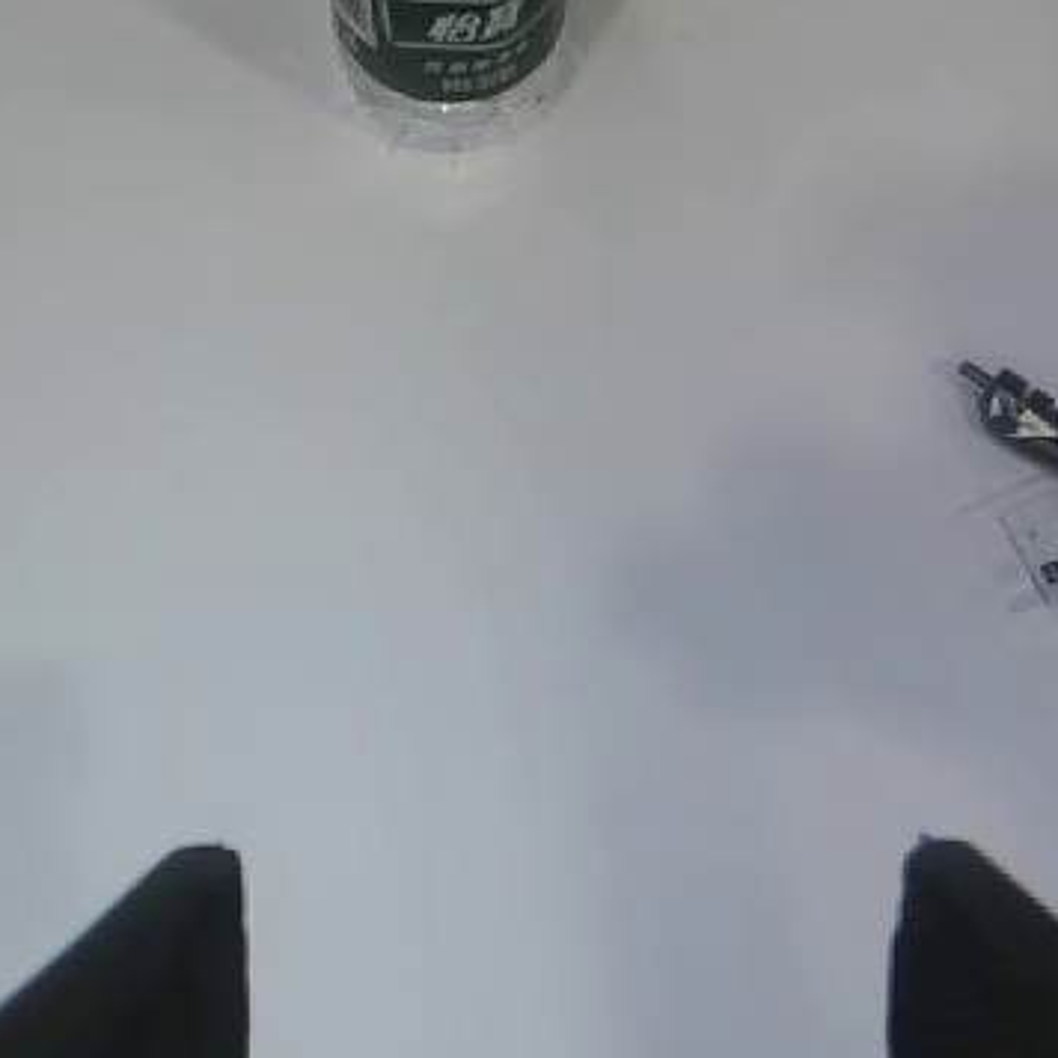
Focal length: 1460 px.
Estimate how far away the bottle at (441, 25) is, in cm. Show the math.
True size ≈ 5.7 cm
Opposite edges: (331, 25), (563, 25)
Size in the image = 563 - 331 = 232 px
Distance from the camera = focal length · true size / size in the image = 1460 · 5.7 / 232 = 35.9 cm
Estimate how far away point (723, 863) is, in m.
0.35
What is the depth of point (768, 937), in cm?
34.4
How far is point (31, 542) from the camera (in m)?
0.36
